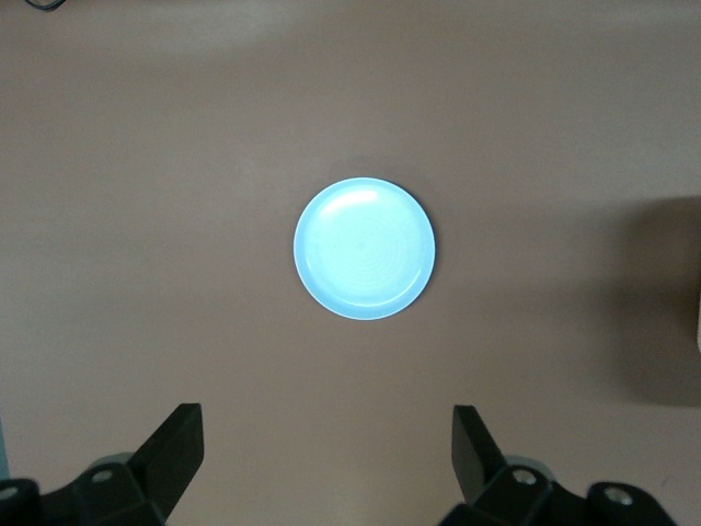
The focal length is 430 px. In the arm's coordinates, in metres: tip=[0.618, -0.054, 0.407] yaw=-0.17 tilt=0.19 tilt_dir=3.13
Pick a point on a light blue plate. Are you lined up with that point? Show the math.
Light blue plate: at (364, 236)
Where the gripper would land: (403, 278)
Offset right in the picture ~ -0.051 m
Offset up in the picture ~ 0.056 m
Picture right, in the arm's axes = (cos(yaw), sin(yaw)) = (cos(-0.17), sin(-0.17)) = (0.986, -0.169)
Picture up, in the arm's axes = (-sin(yaw), cos(yaw)) = (0.169, 0.986)
Move = offset right * picture right + offset up * picture up = -0.051 * (0.986, -0.169) + 0.056 * (0.169, 0.986) = (-0.041, 0.064) m
Goal = tip + move = (0.618, -0.054) + (-0.041, 0.064) = (0.577, 0.010) m
Length of the move = sqrt((-0.041)**2 + 0.064**2) = 0.076 m
Lined up (within 0.02 m)? 0.076 >= 0.02, so no
